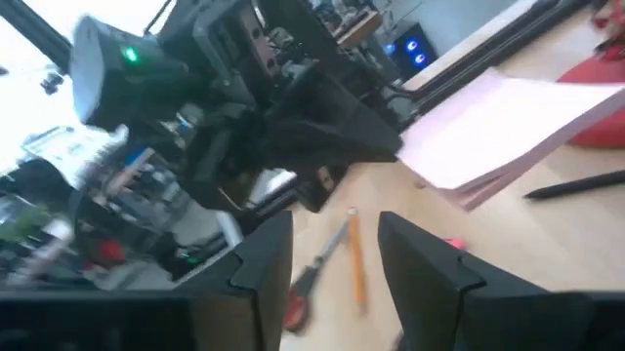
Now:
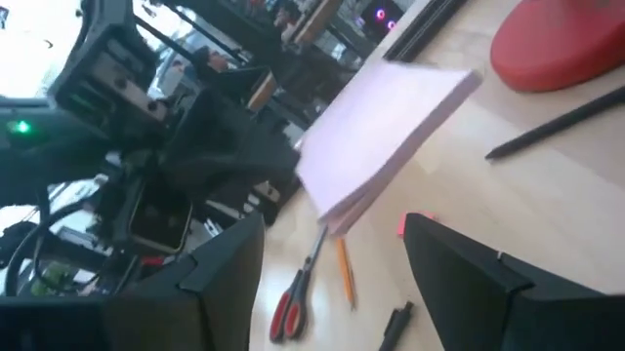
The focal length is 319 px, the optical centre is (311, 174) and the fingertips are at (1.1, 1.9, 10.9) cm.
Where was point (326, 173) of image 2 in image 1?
[438, 163]
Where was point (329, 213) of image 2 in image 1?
[456, 189]
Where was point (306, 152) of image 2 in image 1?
[409, 142]
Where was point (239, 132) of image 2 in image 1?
[344, 108]
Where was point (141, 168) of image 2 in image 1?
[233, 119]
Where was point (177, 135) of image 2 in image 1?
[286, 95]
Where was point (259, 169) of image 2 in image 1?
[357, 145]
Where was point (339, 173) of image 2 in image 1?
[457, 164]
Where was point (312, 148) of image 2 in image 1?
[416, 140]
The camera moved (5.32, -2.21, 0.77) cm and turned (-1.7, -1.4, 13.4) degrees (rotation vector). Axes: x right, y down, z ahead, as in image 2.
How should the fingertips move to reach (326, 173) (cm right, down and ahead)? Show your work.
Match in image 1: (438, 163)
Lens distortion: small
With the camera's turn undone = (438, 163) rotated by (1.7, 1.4, -13.4) degrees = (440, 123)
Parallax in x = 440 - 326 = 114 px
Pixels from centre = 440 - 311 = 129 px
Depth = (focal length * move right - pixels from centre * move ahead) / parallax = (319 * 5.32 - 129 * 0.77) / 114 = (1697.08 - 99.33) / 114 = 1597.75 / 114 = 14.0 cm
Right of the camera = (x - centre x) * depth / focal length = (326 - 311) * 14.0 / 319 = 0.7 cm
Down from the camera = (y - centre y) * depth / focal length = (173 - 174) * 14.0 / 319 = 0.0 cm
Offset = (right, down, depth) - fingertips = (0.7, 0.0, 14.0) - (1.1, 1.9, 10.9) = (-0.4, -1.9, 3.1) cm
Would closing now pinch that exact spot? no
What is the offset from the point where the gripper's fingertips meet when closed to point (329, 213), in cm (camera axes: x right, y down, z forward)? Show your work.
Match in image 1: (456, 189)
Lens distortion: small
With the camera's turn undone = (456, 189) rotated by (1.7, 1.4, -13.4) degrees = (464, 144)
Parallax in x = 464 - 329 = 135 px
Pixels from centre = 464 - 311 = 153 px
Depth = (focal length * move right - pixels from centre * move ahead) / parallax = (319 * 5.32 - 153 * 0.77) / 135 = (1697.08 - 117.81) / 135 = 1579.27 / 135 = 11.7 cm
Right of the camera = (x - centre x) * depth / focal length = (329 - 311) * 11.7 / 319 = 0.7 cm
Down from the camera = (y - centre y) * depth / focal length = (213 - 174) * 11.7 / 319 = 1.4 cm
Offset = (right, down, depth) - fingertips = (0.7, 1.4, 11.7) - (1.1, 1.9, 10.9) = (-0.4, -0.5, 0.8) cm
Would closing now pinch that exact spot? maybe
